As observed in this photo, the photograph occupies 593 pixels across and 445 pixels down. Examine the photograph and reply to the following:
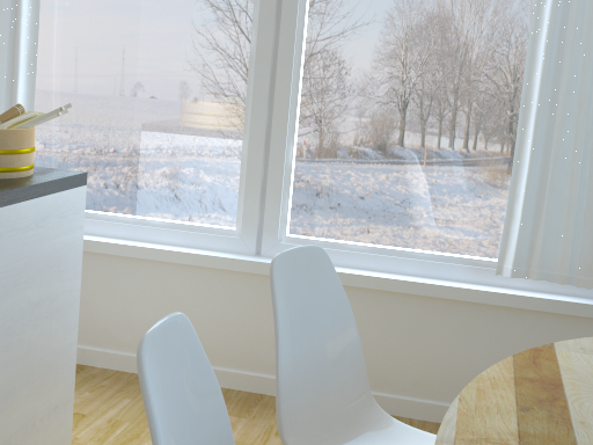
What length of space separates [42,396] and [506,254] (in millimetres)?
1798

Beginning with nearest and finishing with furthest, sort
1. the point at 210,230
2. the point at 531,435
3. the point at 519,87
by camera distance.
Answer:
the point at 531,435 < the point at 519,87 < the point at 210,230

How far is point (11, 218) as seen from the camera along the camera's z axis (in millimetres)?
2589

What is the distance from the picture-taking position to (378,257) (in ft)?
13.3

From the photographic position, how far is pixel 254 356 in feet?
13.6

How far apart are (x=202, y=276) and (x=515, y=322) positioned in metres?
1.22

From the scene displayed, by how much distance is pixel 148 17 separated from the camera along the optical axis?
4.12 m

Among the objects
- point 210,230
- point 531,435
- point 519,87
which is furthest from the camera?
point 210,230

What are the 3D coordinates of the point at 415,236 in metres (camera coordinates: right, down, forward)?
(0.46, 0.06, 4.05)

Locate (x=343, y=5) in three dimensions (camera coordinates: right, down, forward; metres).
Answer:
(0.18, -0.84, 3.98)

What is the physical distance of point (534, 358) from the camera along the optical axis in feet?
7.56

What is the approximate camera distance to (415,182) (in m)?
4.02

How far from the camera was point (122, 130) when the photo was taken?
4.21m

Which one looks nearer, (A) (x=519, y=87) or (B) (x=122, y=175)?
(A) (x=519, y=87)

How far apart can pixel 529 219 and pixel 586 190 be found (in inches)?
8.5

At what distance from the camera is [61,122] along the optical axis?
425 cm

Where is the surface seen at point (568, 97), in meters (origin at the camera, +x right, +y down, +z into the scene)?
(0.94, -0.44, 3.69)

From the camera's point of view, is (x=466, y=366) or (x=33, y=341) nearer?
(x=33, y=341)

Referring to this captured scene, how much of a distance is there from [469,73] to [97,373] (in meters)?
1.90

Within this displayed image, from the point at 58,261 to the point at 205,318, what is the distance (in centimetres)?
129

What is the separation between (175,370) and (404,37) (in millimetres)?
2529

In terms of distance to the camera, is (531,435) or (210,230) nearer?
(531,435)

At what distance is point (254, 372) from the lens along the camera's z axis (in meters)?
4.15
